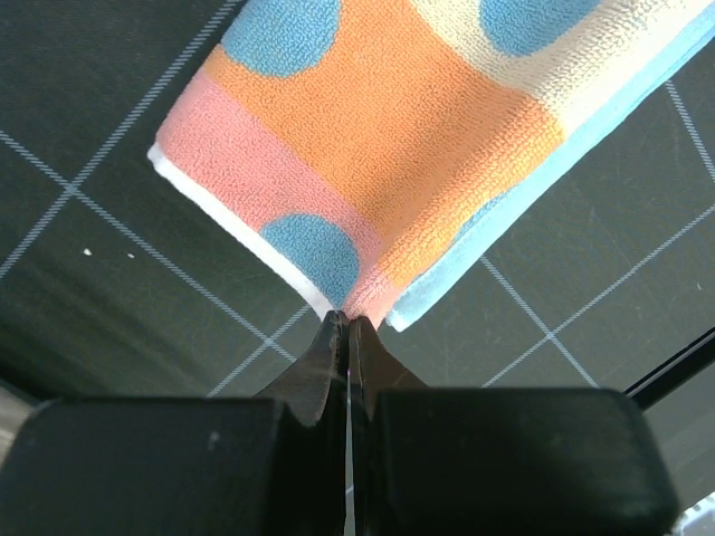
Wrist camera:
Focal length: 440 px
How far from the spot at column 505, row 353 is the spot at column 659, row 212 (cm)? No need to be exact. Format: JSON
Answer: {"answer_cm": 10}
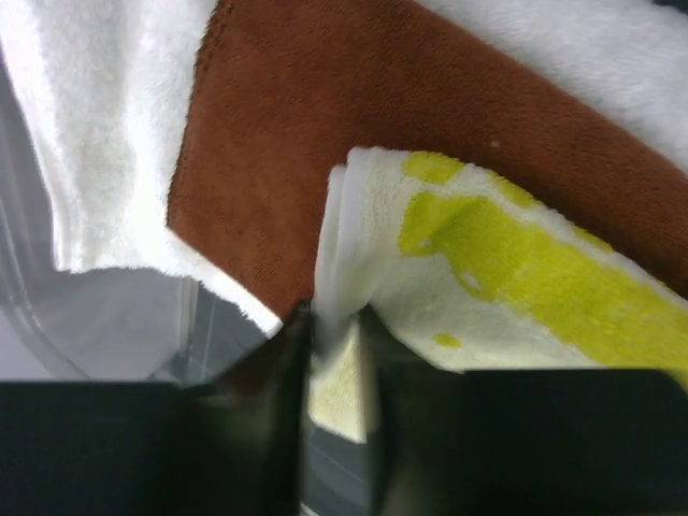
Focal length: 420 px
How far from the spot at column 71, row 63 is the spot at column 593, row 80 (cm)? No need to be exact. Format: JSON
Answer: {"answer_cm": 16}
